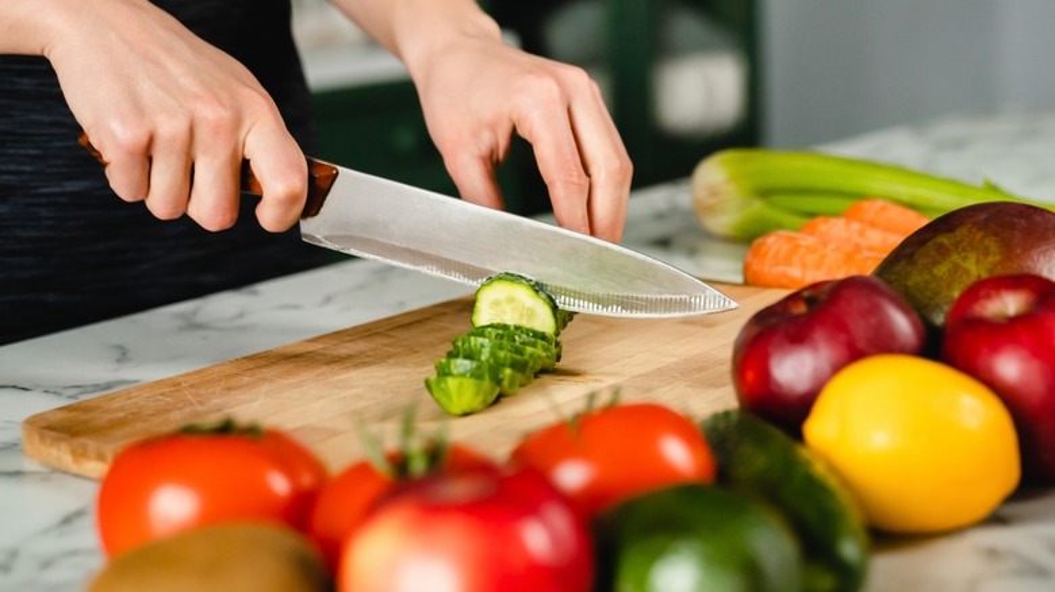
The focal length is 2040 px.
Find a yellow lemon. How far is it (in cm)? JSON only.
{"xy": [916, 441], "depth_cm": 69.5}
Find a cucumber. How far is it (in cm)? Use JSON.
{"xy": [499, 345], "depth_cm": 86.9}
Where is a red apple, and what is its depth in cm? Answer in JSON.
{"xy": [817, 343], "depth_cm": 74.3}
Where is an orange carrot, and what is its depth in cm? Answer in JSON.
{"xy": [801, 260], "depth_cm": 105.0}
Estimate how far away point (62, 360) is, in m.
0.977
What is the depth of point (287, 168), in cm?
89.1
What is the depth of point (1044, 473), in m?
0.753
